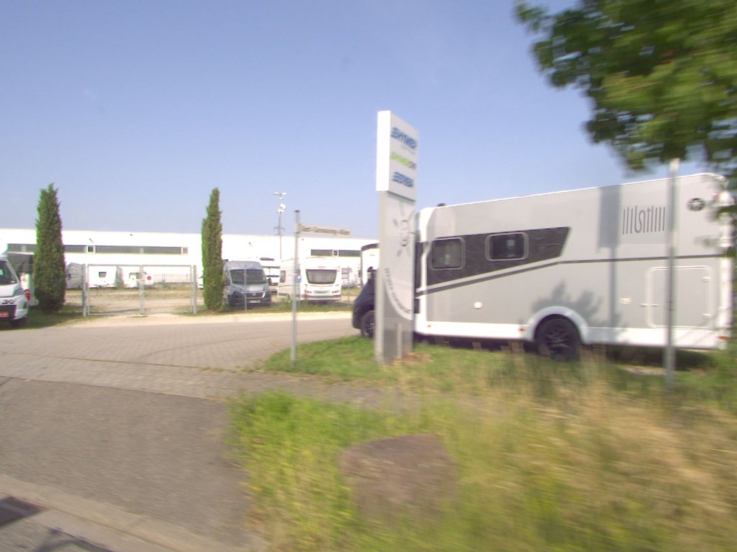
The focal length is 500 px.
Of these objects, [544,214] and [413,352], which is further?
[413,352]

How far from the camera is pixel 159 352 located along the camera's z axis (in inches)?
390

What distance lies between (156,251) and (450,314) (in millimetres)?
78318

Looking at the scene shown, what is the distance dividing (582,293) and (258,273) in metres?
22.5

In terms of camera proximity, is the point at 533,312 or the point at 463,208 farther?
the point at 463,208

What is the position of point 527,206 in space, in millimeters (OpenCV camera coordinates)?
(2738, -1141, 8551)

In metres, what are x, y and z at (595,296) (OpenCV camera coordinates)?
(3.61, 0.32, 7.82)

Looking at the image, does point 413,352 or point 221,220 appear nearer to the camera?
point 413,352

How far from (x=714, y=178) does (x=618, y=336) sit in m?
5.59

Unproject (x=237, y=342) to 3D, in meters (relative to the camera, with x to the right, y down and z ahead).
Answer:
(-2.92, 1.44, 11.41)

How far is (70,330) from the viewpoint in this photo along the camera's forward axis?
14.7 m

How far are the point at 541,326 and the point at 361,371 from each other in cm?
337

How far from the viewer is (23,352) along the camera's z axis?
403 inches

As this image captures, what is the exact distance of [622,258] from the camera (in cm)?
762

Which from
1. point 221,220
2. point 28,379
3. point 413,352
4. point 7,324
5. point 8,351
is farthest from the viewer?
point 221,220

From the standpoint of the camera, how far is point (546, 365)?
7.56 m

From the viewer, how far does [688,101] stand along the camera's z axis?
1865 millimetres

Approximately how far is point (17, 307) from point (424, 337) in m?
12.2

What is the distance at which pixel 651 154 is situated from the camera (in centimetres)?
246

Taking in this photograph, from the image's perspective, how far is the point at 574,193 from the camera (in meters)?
8.06

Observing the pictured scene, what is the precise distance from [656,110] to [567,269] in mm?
6471

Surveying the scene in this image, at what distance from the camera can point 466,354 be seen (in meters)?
8.96

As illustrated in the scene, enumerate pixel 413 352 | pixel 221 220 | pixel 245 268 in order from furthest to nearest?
1. pixel 245 268
2. pixel 221 220
3. pixel 413 352
